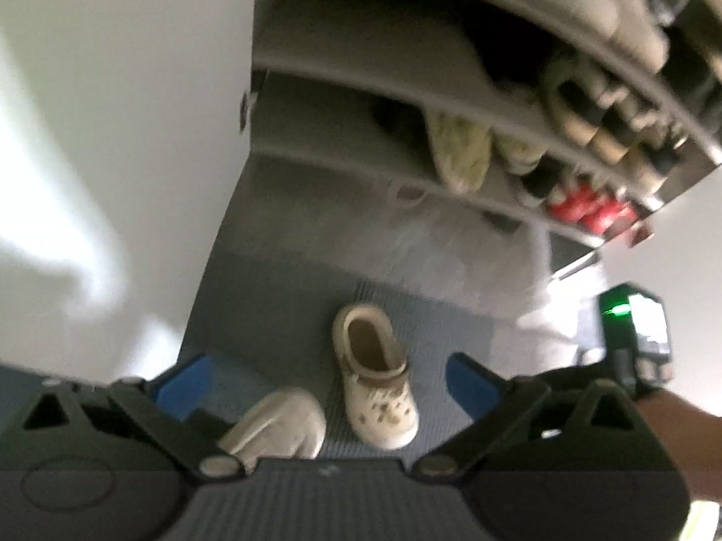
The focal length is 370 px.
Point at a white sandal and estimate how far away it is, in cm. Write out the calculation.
Location: (380, 407)
Opposite edges: (343, 383), (406, 369)
Apparent size = √((406 − 343)² + (383 − 369)²) = 65 px
True size ≈ 10.6 cm
Depth = focal length × true size ÷ apparent size = 370 × 10.6 ÷ 65 = 60.3 cm
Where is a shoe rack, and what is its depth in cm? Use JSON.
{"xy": [333, 50], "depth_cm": 42.2}
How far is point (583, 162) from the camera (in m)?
0.454
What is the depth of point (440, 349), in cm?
70.8
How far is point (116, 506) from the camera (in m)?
0.044
